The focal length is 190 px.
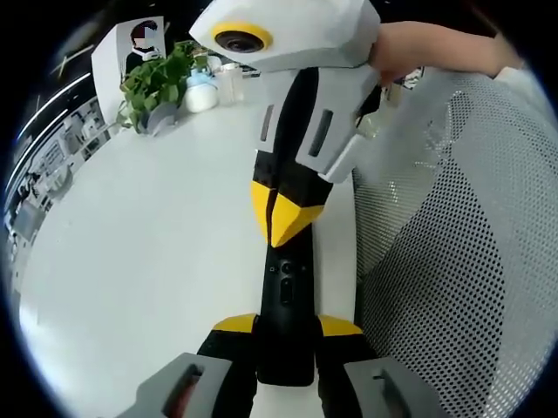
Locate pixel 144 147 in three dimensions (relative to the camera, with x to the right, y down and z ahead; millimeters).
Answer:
(-379, -201, 343)

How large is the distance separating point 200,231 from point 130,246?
0.350 feet

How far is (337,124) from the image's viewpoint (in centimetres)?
7.8

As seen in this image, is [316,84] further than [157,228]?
No

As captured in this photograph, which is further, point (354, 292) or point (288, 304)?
point (354, 292)

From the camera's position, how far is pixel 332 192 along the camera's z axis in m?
0.210

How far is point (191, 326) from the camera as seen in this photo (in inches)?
4.74

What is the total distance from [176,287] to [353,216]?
19.0cm

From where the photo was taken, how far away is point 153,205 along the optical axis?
0.206 metres

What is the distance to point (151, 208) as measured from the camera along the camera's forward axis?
0.667ft

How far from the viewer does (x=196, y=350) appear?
0.353 ft

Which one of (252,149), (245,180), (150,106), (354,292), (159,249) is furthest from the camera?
(150,106)

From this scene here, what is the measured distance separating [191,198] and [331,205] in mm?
172

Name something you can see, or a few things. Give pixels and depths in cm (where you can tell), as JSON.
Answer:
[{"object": "table", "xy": [149, 236], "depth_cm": 17.5}, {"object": "small buttons", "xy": [285, 286], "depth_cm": 12.6}, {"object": "potted plant", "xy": [156, 82]}]

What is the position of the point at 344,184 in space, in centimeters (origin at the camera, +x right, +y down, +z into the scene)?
(7.1, -5.0, 21.9)

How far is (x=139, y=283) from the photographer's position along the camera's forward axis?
0.453ft

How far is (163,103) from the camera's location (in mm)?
340

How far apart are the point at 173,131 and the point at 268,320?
506 mm
